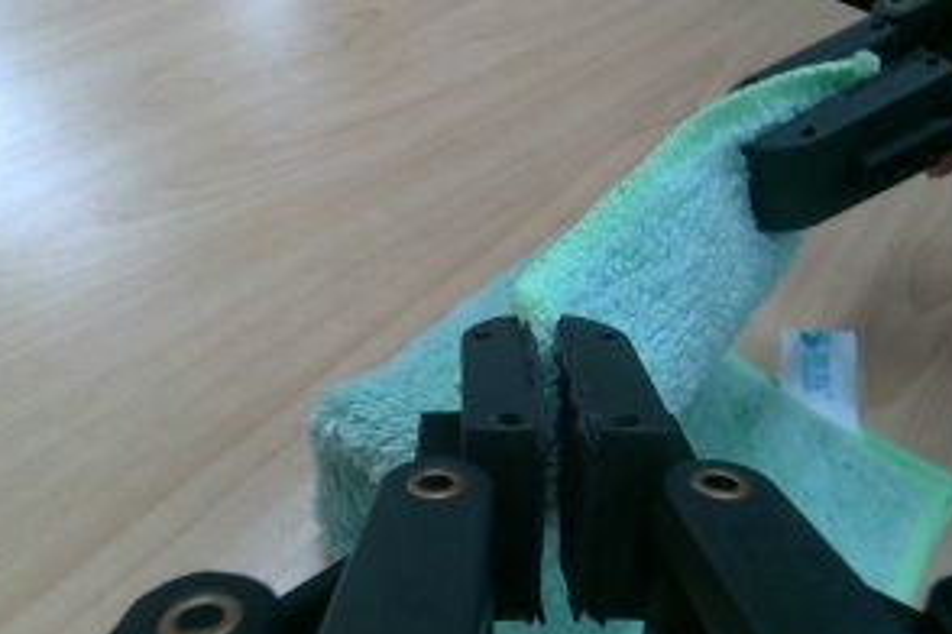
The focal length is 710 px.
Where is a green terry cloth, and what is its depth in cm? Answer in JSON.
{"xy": [665, 266], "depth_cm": 12.6}
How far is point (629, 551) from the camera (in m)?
0.08
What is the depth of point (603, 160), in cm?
28.7
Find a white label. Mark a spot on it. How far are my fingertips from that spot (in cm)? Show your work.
Where the fingertips would meet: at (523, 358), depth ≈ 10.8 cm
White label: at (817, 360), depth ≈ 20.6 cm
Forward = object depth − fingertip depth = 20.6 − 10.8 = 9.8 cm
Right of the fingertips ≈ 9.1 cm
Down from the fingertips ≈ -0.4 cm
Distance = √(forward² + right² + down²) = √(9.8² + 9.1² + (-0.4)²) = 13.4 cm
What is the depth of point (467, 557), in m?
0.06
